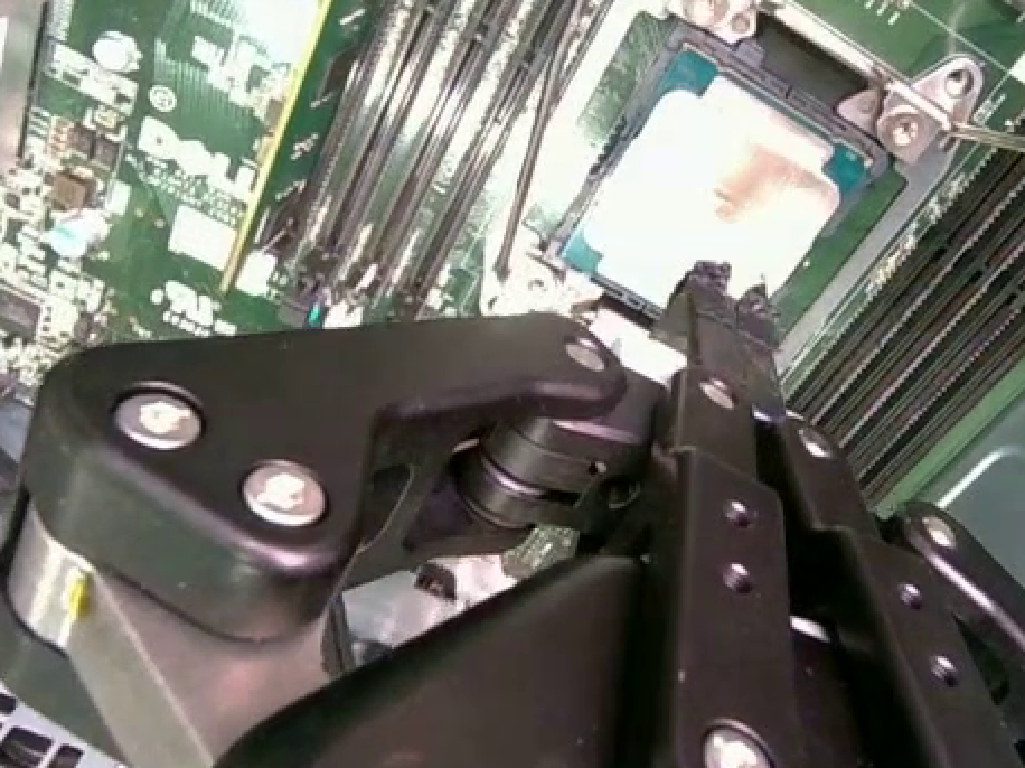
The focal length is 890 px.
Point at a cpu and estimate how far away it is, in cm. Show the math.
Pixel: (699, 202)
Edge pixels: (648, 304), (776, 109)
Apparent size = √((776 - 648)² + (304 - 109)²) = 233 px
Actual size ≈ 4.9 cm
Depth = focal length × actual size / apparent size = 890 × 4.9 / 233 = 18.7 cm
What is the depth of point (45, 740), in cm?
23.8
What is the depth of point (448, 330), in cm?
10.4
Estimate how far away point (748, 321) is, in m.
0.154
